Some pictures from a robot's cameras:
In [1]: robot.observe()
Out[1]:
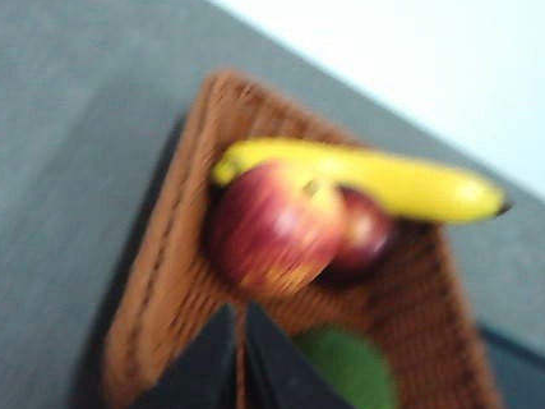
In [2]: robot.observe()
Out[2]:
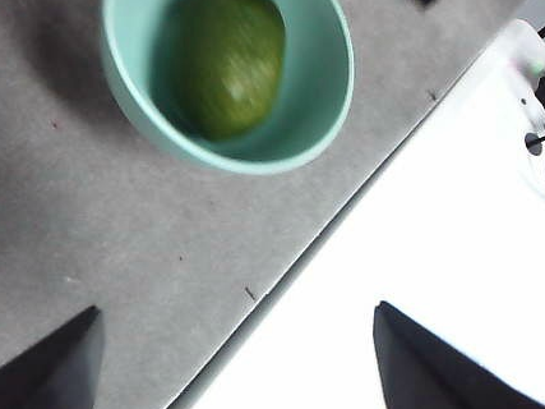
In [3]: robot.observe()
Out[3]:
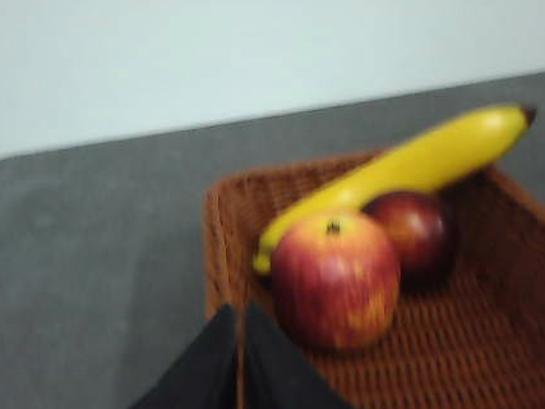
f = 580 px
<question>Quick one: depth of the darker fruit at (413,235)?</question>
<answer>About 13 in.</answer>
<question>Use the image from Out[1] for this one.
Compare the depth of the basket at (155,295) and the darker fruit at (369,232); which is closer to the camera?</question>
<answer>The basket, by the look of it.</answer>
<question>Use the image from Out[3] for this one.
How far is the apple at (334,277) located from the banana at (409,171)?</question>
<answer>roughly 5 in</answer>
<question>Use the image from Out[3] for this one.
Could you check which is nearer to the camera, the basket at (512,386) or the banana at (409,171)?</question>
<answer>That would be the basket.</answer>
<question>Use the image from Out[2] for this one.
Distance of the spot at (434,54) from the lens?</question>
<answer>The camera is 18 in from the spot at (434,54).</answer>
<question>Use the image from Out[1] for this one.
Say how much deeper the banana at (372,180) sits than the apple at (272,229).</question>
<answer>4 in.</answer>
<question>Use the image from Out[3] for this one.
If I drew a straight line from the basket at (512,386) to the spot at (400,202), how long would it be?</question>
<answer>Roughly 4 in.</answer>
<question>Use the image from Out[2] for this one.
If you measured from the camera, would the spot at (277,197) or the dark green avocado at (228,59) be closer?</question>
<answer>Looks like the dark green avocado at (228,59).</answer>
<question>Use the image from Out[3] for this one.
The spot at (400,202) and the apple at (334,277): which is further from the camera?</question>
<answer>Farther: the spot at (400,202)</answer>
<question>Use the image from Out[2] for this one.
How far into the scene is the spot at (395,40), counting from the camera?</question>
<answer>Close to 17 in.</answer>
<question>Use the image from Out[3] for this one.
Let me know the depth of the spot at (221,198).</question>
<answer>About 16 in.</answer>
